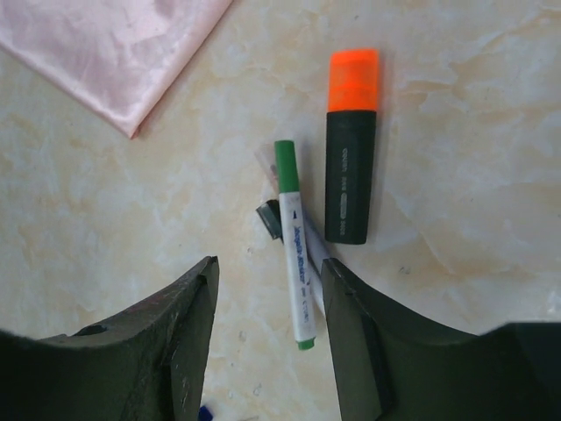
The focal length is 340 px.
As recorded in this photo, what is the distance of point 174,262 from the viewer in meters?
0.268

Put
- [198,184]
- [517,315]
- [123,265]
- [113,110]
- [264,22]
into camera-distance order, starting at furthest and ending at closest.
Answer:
[123,265], [113,110], [198,184], [264,22], [517,315]

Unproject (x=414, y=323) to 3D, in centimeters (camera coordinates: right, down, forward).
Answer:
(3.0, 2.5, 7.7)

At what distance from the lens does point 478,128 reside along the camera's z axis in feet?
0.557

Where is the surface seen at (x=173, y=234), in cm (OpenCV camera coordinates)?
(-8.3, 1.6, 26.7)

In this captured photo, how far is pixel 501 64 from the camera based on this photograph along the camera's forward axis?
6.45 inches

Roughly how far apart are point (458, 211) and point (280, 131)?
0.376 feet

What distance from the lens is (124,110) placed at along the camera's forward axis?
0.268m

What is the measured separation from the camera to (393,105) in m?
0.188

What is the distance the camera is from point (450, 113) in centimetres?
17.5

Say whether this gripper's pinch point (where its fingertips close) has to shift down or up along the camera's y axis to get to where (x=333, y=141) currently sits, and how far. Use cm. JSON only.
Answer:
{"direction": "up", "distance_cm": 6.0}

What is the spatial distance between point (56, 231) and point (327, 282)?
0.319m

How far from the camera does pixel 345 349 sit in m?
0.100

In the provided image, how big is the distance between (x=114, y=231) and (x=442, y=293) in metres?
0.261

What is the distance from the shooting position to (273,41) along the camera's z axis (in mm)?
219

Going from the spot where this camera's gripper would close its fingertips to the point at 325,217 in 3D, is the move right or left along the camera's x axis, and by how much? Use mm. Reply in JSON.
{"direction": "right", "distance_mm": 30}

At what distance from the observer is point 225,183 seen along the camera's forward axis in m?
0.241

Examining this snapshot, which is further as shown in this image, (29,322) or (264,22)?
(29,322)

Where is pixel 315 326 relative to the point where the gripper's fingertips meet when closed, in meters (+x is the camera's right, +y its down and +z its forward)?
(0.024, 0.047, 0.054)

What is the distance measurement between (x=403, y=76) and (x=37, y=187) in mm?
361

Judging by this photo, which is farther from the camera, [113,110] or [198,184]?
[113,110]

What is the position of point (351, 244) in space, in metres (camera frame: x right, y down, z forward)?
(0.040, 0.017, 0.192)

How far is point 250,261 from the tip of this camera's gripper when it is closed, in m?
0.089

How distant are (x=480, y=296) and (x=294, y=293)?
0.097 metres

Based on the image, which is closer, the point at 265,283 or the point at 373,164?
the point at 373,164

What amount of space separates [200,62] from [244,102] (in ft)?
0.164

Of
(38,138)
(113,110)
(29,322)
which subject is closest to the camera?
(113,110)
